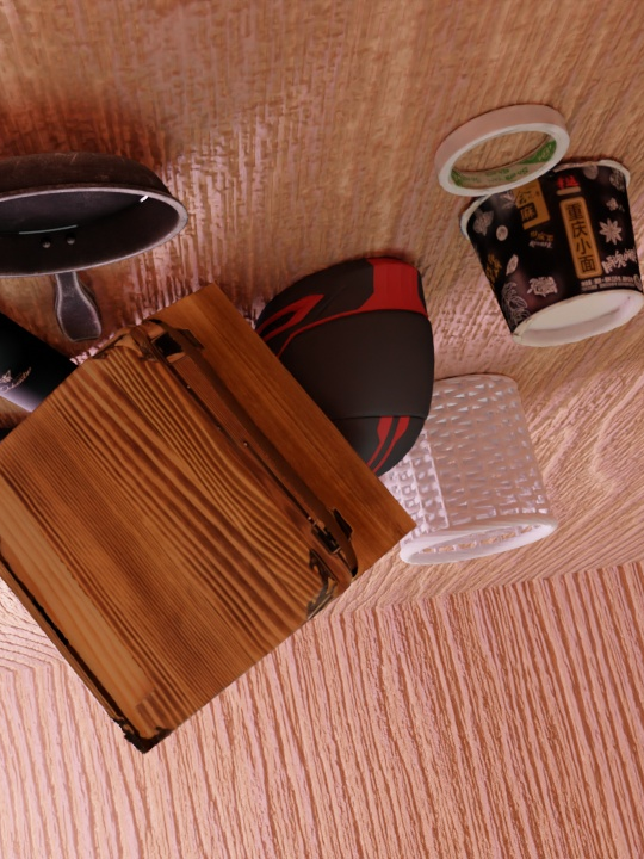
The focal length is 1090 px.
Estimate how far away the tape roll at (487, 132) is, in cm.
79.9
